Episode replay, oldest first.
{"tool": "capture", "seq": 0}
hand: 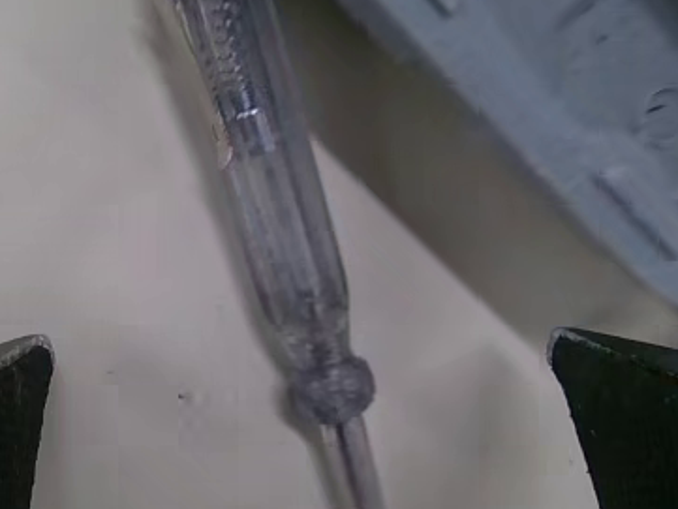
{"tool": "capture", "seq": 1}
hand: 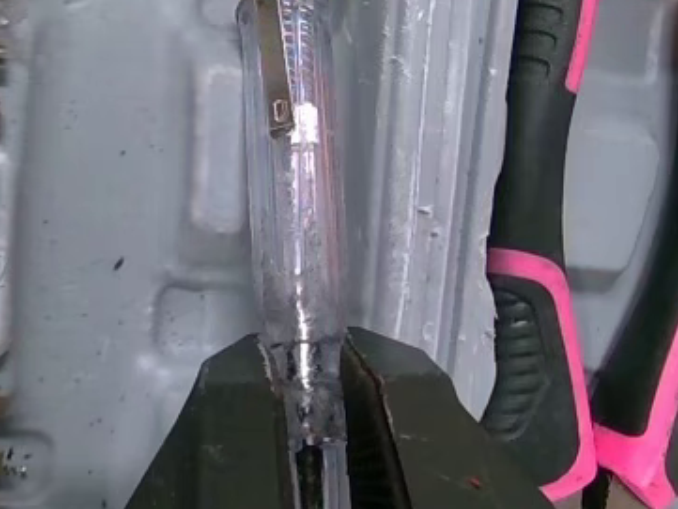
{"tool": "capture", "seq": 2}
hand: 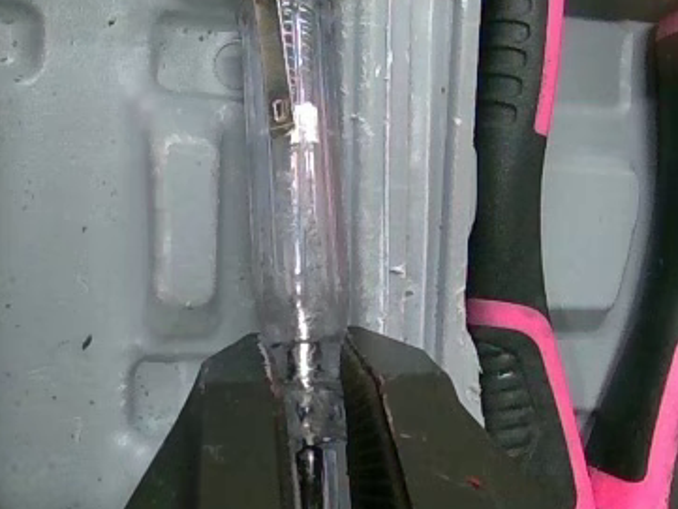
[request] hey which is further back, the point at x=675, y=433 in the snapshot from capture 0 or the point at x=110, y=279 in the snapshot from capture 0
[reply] The point at x=110, y=279 in the snapshot from capture 0.
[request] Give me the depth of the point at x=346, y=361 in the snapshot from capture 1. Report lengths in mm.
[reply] ~92 mm.
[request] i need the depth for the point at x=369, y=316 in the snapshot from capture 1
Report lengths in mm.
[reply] ~111 mm.
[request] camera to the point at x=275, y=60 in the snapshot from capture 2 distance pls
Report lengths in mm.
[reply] ~102 mm.
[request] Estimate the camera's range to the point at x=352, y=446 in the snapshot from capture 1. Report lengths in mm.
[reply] ~87 mm.
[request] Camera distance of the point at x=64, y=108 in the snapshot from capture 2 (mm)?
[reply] ~102 mm.
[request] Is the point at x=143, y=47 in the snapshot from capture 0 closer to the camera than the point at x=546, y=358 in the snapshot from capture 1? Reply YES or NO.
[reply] YES.
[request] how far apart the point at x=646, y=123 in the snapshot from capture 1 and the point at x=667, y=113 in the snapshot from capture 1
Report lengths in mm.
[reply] ~6 mm.
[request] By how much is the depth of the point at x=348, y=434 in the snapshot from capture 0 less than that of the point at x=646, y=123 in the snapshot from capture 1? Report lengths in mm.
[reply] 38 mm.
